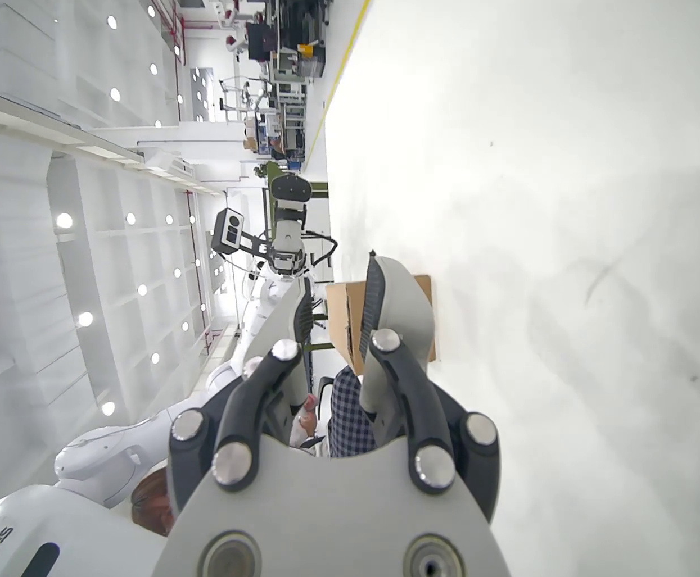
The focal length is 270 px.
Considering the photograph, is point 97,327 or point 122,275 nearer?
point 97,327

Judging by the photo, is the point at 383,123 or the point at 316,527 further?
the point at 383,123

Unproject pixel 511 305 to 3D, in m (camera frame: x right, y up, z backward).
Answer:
(0.094, -0.010, -0.153)

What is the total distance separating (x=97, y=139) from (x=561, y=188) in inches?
208.87

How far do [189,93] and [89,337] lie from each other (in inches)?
193.59

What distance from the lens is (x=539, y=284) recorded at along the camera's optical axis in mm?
133

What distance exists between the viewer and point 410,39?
22.2 cm

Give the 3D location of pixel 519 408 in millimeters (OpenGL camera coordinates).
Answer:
(100, -71, -154)

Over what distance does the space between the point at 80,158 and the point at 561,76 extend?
5648 millimetres

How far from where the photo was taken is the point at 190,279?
20.438ft

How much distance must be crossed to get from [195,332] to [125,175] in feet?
11.773

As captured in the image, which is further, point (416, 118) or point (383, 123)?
point (383, 123)

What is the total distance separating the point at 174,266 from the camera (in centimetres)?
577.3

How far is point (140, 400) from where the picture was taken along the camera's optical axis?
4.605 meters

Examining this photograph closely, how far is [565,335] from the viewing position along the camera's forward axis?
12.1 cm

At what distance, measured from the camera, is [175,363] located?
556.6 centimetres

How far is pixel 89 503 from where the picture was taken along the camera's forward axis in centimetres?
34.0

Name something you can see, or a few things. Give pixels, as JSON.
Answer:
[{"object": "carton", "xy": [337, 321]}]
